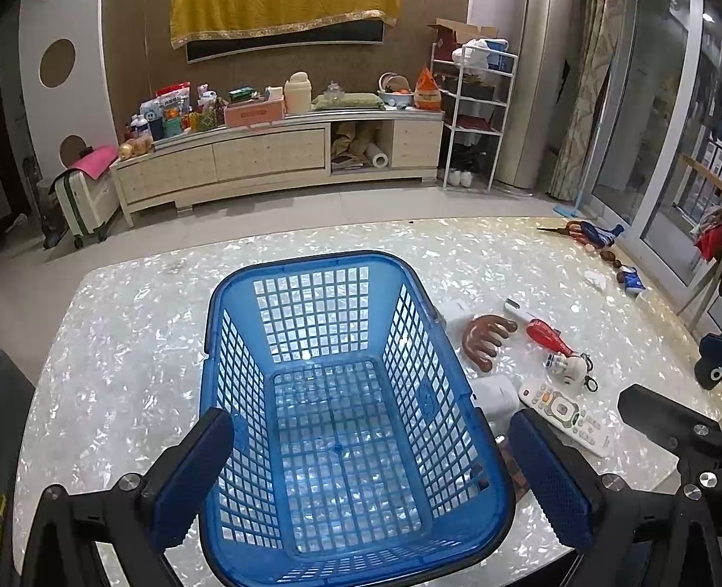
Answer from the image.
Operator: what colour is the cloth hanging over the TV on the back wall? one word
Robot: Yellow
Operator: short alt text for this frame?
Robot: Gripper over an empty container in a living room
Operator: Could you check which is nearer to the camera, the white remote at (567,414) or the brown wooden massager at (486,336)? Use a full sentence.
Robot: The nearer to the camera, of the white remote at (567,414) and the brown wooden massager at (486,336), is the white remote.
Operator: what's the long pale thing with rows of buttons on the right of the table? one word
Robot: Remote
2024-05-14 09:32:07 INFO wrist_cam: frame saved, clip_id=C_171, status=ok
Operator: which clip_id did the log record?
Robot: C_171
